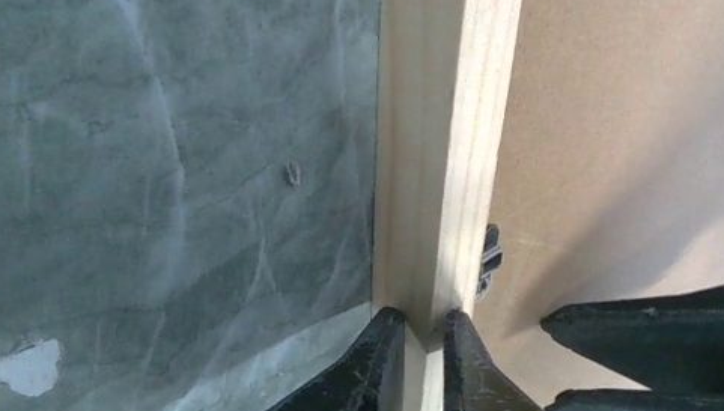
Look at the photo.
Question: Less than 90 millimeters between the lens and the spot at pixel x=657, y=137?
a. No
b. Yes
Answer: a. No

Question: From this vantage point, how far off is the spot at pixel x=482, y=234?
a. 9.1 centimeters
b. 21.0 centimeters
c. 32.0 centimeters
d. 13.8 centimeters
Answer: d. 13.8 centimeters

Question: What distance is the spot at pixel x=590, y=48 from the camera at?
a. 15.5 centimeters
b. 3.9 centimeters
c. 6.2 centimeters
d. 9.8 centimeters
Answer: a. 15.5 centimeters

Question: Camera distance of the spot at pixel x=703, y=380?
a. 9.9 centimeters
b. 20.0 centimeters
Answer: b. 20.0 centimeters

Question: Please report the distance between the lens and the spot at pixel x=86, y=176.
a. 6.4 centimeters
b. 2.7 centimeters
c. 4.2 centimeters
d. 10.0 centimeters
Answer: d. 10.0 centimeters

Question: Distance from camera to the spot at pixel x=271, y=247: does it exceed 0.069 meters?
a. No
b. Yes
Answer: b. Yes

